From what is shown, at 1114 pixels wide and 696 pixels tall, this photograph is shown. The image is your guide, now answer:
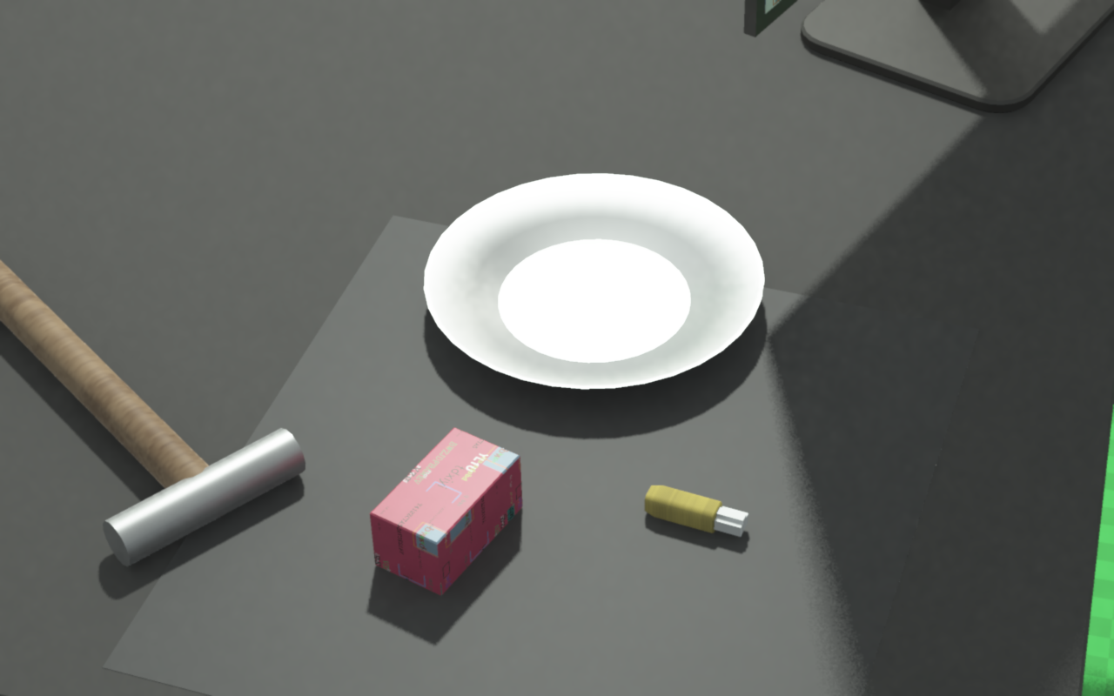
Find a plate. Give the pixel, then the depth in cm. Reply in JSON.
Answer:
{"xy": [593, 281], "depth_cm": 138.0}

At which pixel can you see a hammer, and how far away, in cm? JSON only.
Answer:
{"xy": [146, 437], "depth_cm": 125.7}

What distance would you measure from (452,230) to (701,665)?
1.163ft

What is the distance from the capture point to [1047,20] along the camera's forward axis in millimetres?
1570

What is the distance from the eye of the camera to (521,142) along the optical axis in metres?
1.496

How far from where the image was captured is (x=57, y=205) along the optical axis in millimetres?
1457

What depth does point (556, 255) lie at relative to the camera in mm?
1400

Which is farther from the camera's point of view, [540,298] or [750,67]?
[750,67]

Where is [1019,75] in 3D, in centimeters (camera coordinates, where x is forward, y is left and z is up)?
(152.2, -30.3, 17.9)

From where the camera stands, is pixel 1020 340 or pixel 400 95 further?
pixel 400 95

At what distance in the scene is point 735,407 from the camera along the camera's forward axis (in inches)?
51.14

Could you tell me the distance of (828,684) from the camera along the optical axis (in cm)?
114.5

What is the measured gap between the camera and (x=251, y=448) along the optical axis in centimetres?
124.5

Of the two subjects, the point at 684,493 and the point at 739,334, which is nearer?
the point at 684,493

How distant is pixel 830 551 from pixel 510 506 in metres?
0.170

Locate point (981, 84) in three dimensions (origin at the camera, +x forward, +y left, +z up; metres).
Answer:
(1.515, -0.277, 0.172)

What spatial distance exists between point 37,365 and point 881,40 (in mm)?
601

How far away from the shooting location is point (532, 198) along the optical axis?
55.89 inches

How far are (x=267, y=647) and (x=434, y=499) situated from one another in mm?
113
